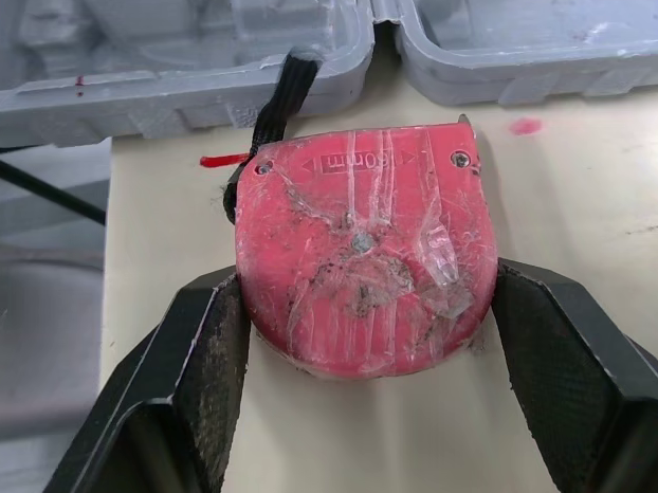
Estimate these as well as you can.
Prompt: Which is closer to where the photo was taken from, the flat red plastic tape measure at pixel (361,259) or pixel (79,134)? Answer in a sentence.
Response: Of pixel (79,134) and the flat red plastic tape measure at pixel (361,259), the one nearer the lens is the flat red plastic tape measure at pixel (361,259).

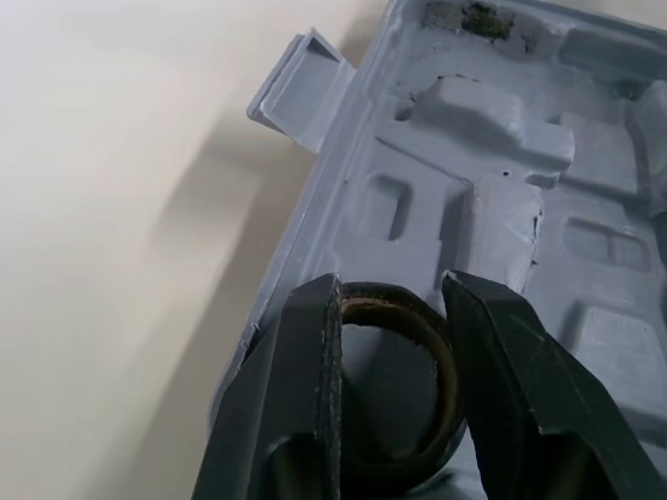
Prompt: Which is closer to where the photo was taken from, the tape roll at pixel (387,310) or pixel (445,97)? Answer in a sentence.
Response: Of pixel (445,97) and the tape roll at pixel (387,310), the one nearer the lens is the tape roll at pixel (387,310).

